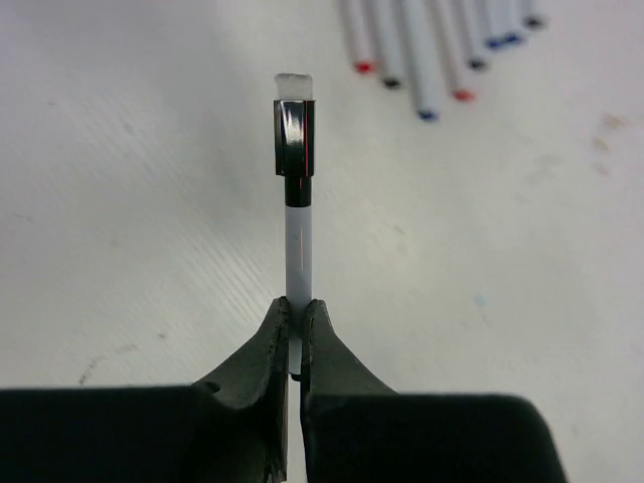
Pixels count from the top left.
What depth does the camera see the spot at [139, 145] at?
19.9 centimeters.
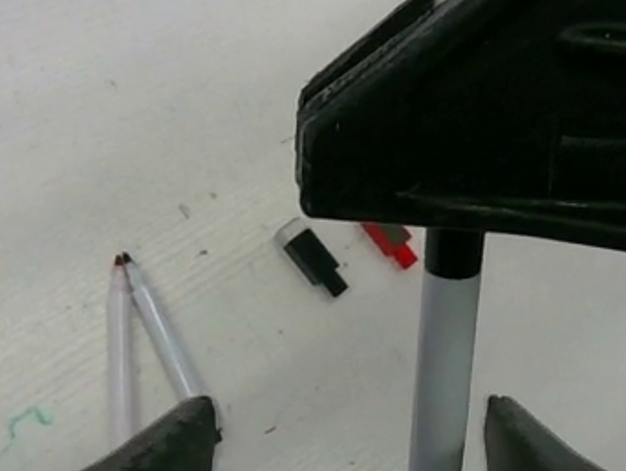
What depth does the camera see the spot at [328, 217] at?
9.1 centimeters.
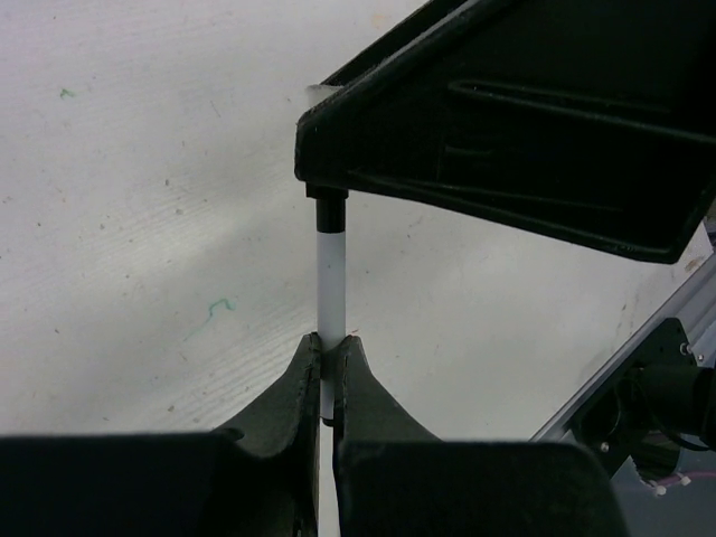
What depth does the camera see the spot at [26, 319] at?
22.5 centimeters.
